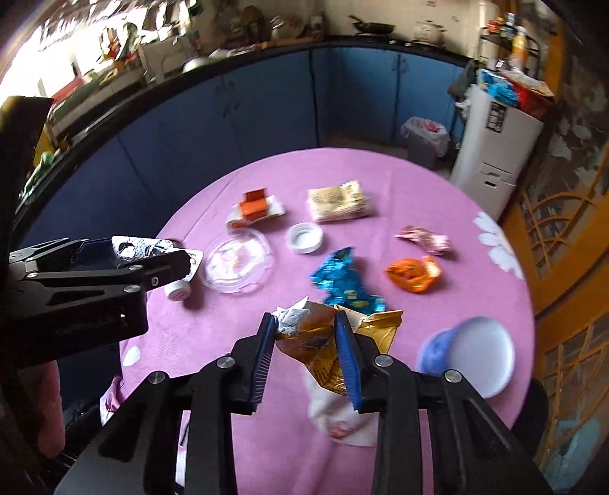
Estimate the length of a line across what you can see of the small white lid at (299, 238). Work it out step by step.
True span ≈ 4.4 cm
Edges: (286, 238), (322, 238)
Span in the image = 322 - 286 = 36 px
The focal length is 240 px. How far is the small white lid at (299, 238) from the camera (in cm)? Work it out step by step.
Distance = focal length · true span / span in the image = 240 · 4.4 / 36 = 29.3 cm
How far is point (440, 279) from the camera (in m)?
0.231
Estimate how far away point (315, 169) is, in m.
0.373
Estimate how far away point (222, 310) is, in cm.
24.0
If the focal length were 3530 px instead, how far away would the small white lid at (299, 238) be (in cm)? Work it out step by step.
Distance = focal length · true span / span in the image = 3530 · 4.4 / 36 = 431.4 cm
